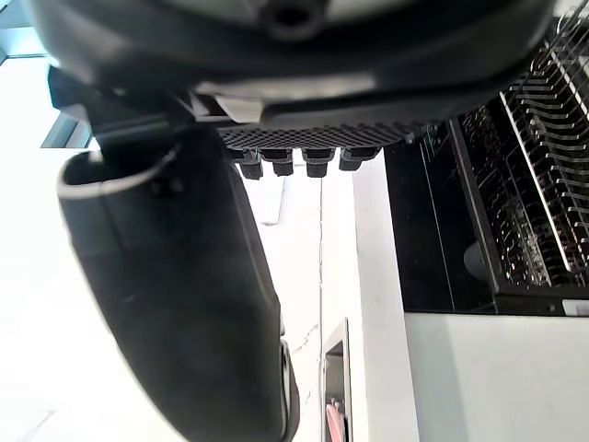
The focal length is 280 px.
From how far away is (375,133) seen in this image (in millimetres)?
78

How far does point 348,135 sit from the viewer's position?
8.0 centimetres

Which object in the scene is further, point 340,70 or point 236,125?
point 236,125

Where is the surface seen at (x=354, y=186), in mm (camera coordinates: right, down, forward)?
(61, -42, 304)

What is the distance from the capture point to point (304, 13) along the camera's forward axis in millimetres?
39

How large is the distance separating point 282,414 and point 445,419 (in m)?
0.239

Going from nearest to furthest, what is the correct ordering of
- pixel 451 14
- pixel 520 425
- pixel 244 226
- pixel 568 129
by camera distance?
pixel 451 14 → pixel 244 226 → pixel 520 425 → pixel 568 129

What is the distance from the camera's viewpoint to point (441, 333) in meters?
0.267

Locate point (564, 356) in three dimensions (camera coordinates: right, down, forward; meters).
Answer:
(0.253, 0.125, 0.258)

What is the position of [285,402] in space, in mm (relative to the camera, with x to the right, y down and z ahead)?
(-4, 47, 73)

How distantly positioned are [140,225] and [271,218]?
877 millimetres

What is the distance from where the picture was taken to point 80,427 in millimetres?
667

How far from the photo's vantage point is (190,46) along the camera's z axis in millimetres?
42

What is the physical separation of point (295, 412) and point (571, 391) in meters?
0.306

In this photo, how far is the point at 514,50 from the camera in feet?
0.150

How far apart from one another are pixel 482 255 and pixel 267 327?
33.2 centimetres

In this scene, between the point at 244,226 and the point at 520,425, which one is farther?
the point at 520,425

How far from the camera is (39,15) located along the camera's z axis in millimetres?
43

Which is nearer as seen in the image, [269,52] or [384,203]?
[269,52]

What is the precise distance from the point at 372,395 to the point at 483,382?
0.377ft

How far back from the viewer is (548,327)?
271 millimetres

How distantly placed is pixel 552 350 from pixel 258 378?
13.02 inches

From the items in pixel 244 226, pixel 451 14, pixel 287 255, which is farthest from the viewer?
pixel 287 255
